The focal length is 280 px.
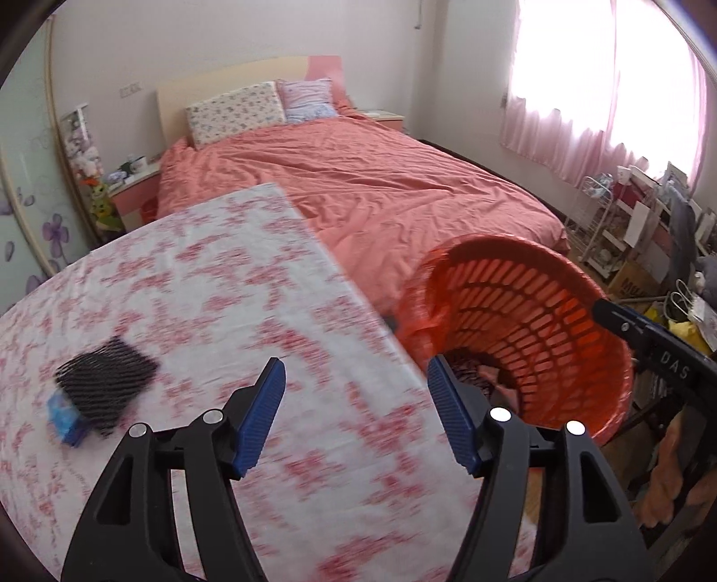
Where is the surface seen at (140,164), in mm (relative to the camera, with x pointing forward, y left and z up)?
(1341, 1531, 903)

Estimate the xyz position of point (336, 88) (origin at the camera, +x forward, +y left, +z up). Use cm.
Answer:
(183.4, 16.9, 168.5)

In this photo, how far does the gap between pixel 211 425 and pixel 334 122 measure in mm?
2015

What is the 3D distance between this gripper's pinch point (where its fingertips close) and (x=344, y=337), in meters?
0.07

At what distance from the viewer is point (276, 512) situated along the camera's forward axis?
0.379ft

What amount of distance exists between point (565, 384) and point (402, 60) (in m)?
2.99

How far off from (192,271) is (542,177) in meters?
2.59

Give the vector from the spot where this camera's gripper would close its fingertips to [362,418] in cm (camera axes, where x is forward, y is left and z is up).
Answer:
(3.1, -0.3, -4.5)

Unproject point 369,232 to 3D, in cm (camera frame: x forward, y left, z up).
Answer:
(72.5, -3.1, 15.9)

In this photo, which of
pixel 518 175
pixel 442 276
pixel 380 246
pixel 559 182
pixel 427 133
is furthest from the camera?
pixel 427 133

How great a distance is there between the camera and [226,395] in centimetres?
16.6

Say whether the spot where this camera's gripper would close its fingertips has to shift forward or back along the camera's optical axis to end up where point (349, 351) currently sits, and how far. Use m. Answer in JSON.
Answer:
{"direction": "forward", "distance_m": 0.066}

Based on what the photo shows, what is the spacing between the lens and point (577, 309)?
285 millimetres

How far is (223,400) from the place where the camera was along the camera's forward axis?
6.42 inches

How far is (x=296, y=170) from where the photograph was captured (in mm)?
1092

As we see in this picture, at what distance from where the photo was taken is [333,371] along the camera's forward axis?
0.18 metres

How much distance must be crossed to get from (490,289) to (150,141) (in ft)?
7.54

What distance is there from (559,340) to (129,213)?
219.0 centimetres

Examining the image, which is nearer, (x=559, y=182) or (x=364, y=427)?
(x=364, y=427)

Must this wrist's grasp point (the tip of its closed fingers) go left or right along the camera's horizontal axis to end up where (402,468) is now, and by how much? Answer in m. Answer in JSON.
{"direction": "right", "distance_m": 0.027}

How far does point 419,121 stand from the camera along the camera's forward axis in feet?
8.63

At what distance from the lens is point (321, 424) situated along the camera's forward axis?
0.16 meters

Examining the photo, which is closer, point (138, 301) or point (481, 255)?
point (138, 301)

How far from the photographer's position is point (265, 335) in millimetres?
203

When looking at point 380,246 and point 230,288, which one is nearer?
point 230,288

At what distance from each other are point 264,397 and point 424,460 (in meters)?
0.11

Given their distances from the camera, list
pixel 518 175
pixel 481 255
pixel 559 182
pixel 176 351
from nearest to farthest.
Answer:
1. pixel 176 351
2. pixel 481 255
3. pixel 559 182
4. pixel 518 175
